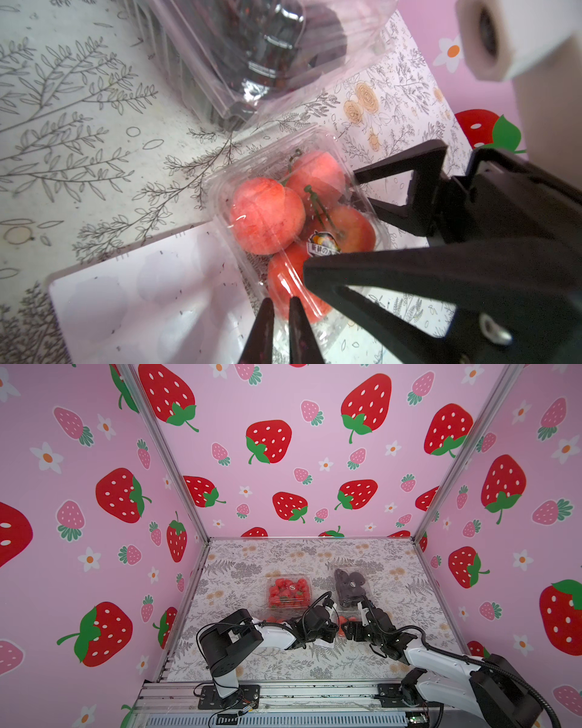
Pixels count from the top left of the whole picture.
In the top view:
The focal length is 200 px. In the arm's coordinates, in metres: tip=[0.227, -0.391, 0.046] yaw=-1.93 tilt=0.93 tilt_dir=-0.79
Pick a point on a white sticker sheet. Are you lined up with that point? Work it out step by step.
White sticker sheet: pixel (142, 300)
Where the gripper would land, going straight down: (259, 296)
Offset right in the image ≈ -0.058 m
Offset up in the image ≈ 0.002 m
Image right, in the arm's axes = (cos(yaw), sin(yaw)) = (cos(-1.93), sin(-1.93)) = (-0.352, -0.936)
Image up, in the arm's axes = (-sin(yaw), cos(yaw)) = (0.936, -0.352)
Move = offset right × image right + offset up × image up = -0.058 × (-0.352, -0.936) + 0.002 × (0.936, -0.352) = (0.022, 0.054) m
Target = tip + move = (0.227, -0.391) + (0.022, 0.054) = (0.249, -0.337) m
Length of the move = √(0.022² + 0.054²) = 0.058 m
Lined up (within 0.02 m)? 0.058 ≥ 0.02, so no
